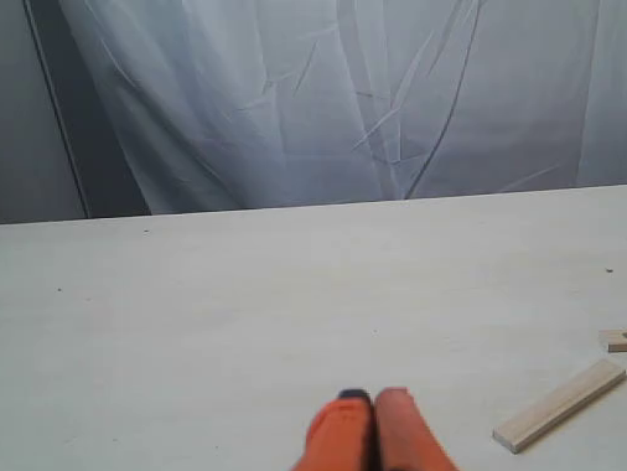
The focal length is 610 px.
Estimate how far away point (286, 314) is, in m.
0.497
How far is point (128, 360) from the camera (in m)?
0.450
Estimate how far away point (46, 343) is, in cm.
47.0
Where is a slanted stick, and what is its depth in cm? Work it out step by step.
Position in the image: (560, 405)
Edges: (551, 392), (568, 416)
Span in pixels = sqrt((568 - 551)**2 + (416 - 392)**2) = 29 px
Real span ~ 1.9 cm
Depth = focal length * real span / span in pixels = 610 * 1.9 / 29 = 40.0 cm
